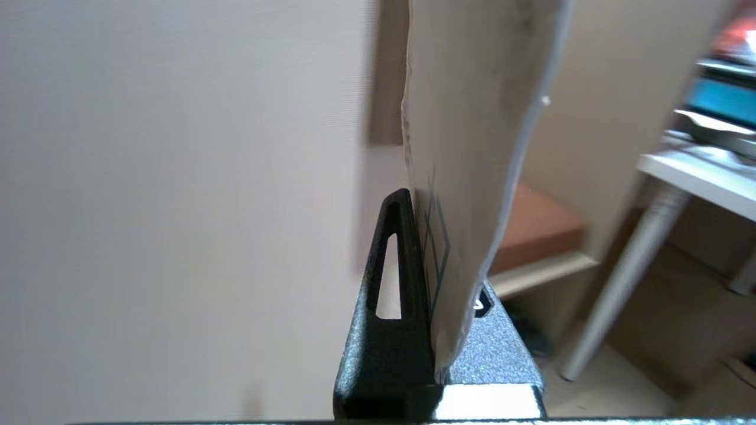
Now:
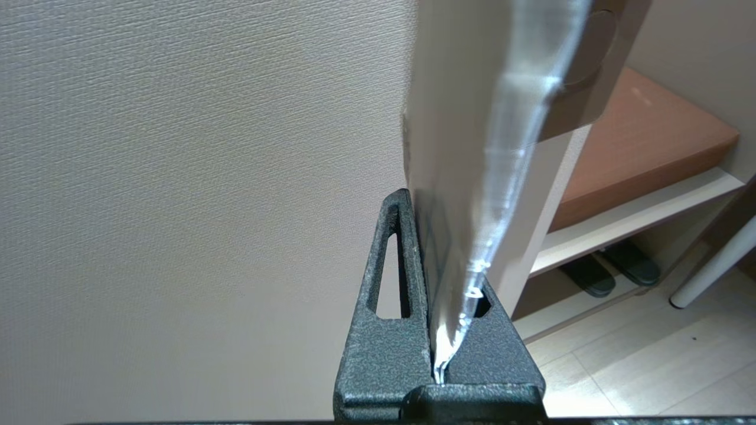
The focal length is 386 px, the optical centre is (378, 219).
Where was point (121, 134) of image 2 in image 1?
[140, 77]
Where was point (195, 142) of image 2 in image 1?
[181, 94]
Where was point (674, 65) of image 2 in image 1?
[541, 172]
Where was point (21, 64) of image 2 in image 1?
[103, 24]
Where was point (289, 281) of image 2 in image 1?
[220, 226]
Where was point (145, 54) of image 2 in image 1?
[169, 35]
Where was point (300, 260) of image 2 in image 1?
[231, 208]
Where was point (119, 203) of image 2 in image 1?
[122, 123]
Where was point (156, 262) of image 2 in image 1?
[130, 178]
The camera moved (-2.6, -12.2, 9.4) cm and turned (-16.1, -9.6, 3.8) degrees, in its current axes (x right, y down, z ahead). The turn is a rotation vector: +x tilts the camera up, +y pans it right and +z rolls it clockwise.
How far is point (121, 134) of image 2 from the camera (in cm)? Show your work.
In image 1: (140, 77)
Lens distortion: small
Corrected for the turn = (140, 77) rotated by (16.1, 9.6, -3.8) degrees = (182, -27)
Shift in y = -27 − 134 = -161 px
Pixels from centre = -27 − 219 = -246 px
Depth = (focal length × move down − pixels from centre × move ahead) / shift = (386 × (-12.2) − (-246) × 9.4) / (-161) = (-4709.2 − (-2312.4)) / (-161) = -2396.8 / (-161) = 14.9 cm
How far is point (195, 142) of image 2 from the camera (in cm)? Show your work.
In image 1: (181, 94)
Lens distortion: small
Corrected for the turn = (181, 94) rotated by (16.1, 9.6, -3.8) degrees = (225, -13)
Shift in y = -13 − 142 = -155 px
Pixels from centre = -13 − 219 = -232 px
Depth = (focal length × move down − pixels from centre × move ahead) / shift = (386 × (-12.2) − (-232) × 9.4) / (-155) = (-4709.2 − (-2180.8)) / (-155) = -2528.4 / (-155) = 16.3 cm
